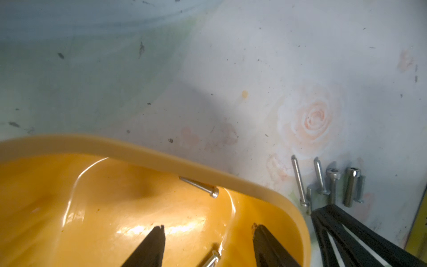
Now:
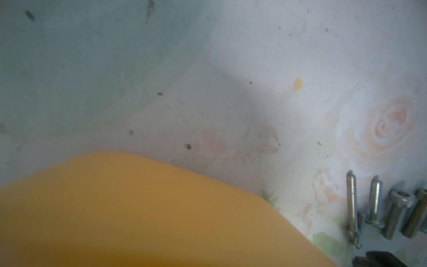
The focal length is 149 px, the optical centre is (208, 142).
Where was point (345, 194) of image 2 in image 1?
[293, 174]
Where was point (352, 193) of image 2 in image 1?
[297, 171]
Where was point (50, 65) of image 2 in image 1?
[72, 86]
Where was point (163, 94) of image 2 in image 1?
[151, 104]
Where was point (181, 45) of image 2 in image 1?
[162, 71]
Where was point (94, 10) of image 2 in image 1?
[104, 52]
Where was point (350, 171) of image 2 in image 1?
[293, 155]
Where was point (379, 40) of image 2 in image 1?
[293, 65]
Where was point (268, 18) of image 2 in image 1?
[219, 54]
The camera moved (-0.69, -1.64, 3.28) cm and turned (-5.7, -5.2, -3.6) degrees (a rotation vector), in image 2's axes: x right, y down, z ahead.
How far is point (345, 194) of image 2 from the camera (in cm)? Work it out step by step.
Match in image 1: (293, 174)
Lens distortion: small
Without the rotation = (293, 174) rotated by (5.7, 5.2, 3.6) degrees = (308, 166)
Disparity in x = 308 - 345 = -37 px
Pixels from centre = 308 - 208 = 100 px
Depth = (focal length × move right - pixels from centre × move ahead) / disparity = (149 × (-0.69) - 100 × 3.28) / (-37) = (-102.81 - 328) / (-37) = -430.81 / (-37) = 11.6 cm
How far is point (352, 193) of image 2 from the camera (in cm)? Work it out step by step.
Match in image 1: (297, 171)
Lens distortion: small
Without the rotation = (297, 171) rotated by (5.7, 5.2, 3.6) degrees = (313, 163)
Disparity in x = 313 - 352 = -39 px
Pixels from centre = 313 - 208 = 105 px
Depth = (focal length × move right - pixels from centre × move ahead) / disparity = (149 × (-0.69) - 105 × 3.28) / (-39) = (-102.81 - 344.4) / (-39) = -447.21 / (-39) = 11.5 cm
